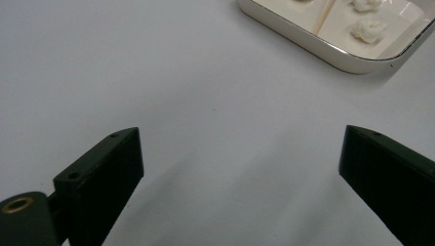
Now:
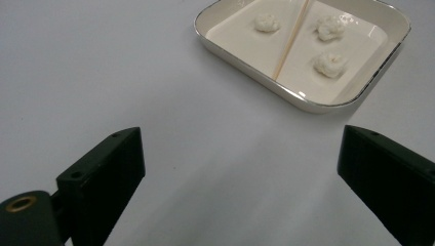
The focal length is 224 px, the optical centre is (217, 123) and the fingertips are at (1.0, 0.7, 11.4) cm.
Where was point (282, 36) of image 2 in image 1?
[319, 5]
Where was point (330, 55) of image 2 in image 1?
[369, 22]
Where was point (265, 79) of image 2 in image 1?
[306, 35]
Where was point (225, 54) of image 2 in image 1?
[265, 12]
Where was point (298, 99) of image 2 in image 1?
[340, 54]
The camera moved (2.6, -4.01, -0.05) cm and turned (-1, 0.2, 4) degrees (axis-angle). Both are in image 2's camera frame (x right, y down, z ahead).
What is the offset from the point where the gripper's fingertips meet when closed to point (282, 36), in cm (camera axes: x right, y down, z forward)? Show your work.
Same point in image 1: (319, 5)
Lens distortion: small
With the camera's turn undone = (319, 5) rotated by (1, -0.2, -4) degrees = (310, -7)
Shift in y = -7 - 36 = -43 px
Pixels from centre = -7 - 123 = -130 px
Depth = (focal length · move down - pixels from centre · move ahead) / shift = (224 · (-4.01) - (-130) · (-0.05)) / (-43) = (-898.24 - 6.5) / (-43) = -904.74 / (-43) = 21.0 cm
Right of the camera = (x - centre x) · depth / focal length = (282 - 217) · 21.0 / 224 = 6.1 cm
Down from the camera = (y - centre y) · depth / focal length = (36 - 123) · 21.0 / 224 = -8.2 cm
From the fingertips = (right, down, depth) - fingertips = (6.1, -8.2, 21.0) - (1.0, 0.7, 11.4) = (5.1, -8.9, 9.6) cm
If I closed now, would that point be between the fingertips? no
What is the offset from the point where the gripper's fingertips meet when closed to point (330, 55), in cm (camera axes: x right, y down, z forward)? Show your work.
Same point in image 1: (369, 22)
Lens distortion: small
With the camera's turn undone = (369, 22) rotated by (1, -0.2, -4) degrees = (362, 7)
Shift in y = 7 - 55 = -48 px
Pixels from centre = 7 - 123 = -116 px
Depth = (focal length · move down - pixels from centre · move ahead) / shift = (224 · (-4.01) - (-116) · (-0.05)) / (-48) = (-898.24 - 5.8) / (-48) = -904.04 / (-48) = 18.8 cm
Right of the camera = (x - centre x) · depth / focal length = (330 - 217) · 18.8 / 224 = 9.5 cm
Down from the camera = (y - centre y) · depth / focal length = (55 - 123) · 18.8 / 224 = -5.7 cm
From the fingertips = (right, down, depth) - fingertips = (9.5, -5.7, 18.8) - (1.0, 0.7, 11.4) = (8.5, -6.4, 7.4) cm
If I closed now, would that point be between the fingertips? no
